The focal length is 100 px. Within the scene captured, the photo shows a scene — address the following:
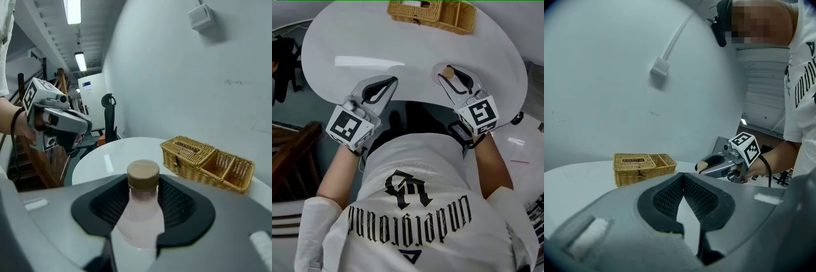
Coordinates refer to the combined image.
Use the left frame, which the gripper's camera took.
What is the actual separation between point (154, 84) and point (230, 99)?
502 millimetres

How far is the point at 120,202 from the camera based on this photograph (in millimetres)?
92

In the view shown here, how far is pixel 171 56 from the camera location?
40.5 centimetres

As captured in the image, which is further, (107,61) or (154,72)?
(107,61)

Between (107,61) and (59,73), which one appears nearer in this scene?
(107,61)

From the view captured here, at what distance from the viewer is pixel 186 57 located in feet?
1.10

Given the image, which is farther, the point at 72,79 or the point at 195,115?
the point at 72,79

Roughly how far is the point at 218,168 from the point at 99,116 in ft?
10.95

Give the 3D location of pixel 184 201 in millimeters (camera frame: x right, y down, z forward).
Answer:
(36, 52, 63)

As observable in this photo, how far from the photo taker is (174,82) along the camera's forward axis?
0.47 m

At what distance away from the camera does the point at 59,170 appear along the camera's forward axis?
1467mm

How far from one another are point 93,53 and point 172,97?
10.852 feet

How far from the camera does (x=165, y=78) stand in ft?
1.70

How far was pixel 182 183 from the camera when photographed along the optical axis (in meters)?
0.08

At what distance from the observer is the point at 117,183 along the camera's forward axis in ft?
0.28

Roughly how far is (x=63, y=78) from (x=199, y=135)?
11.918ft

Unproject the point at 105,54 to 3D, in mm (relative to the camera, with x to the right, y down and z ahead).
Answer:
(-790, -1982, 1874)
